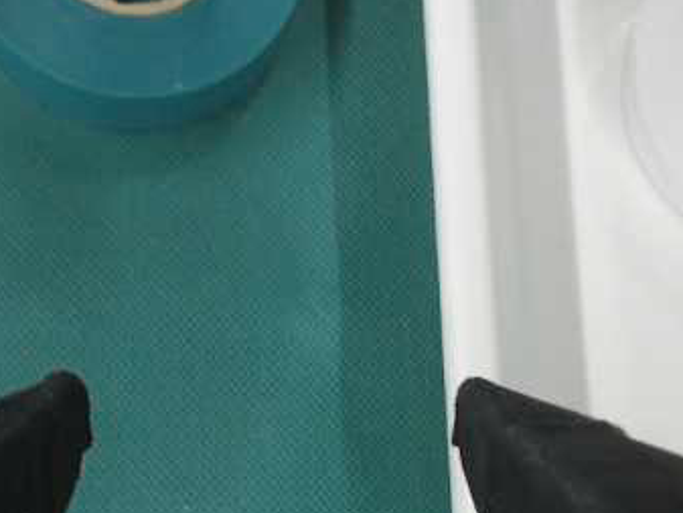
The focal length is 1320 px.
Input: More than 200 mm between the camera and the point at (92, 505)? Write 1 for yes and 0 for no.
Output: 1
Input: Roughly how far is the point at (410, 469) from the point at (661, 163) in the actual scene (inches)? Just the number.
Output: 3.3
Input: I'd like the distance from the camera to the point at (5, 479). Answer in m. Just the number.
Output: 0.120
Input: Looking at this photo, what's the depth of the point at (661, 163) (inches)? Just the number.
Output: 11.0
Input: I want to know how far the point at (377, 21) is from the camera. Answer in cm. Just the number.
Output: 30.1
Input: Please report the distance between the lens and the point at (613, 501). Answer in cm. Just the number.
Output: 10.6
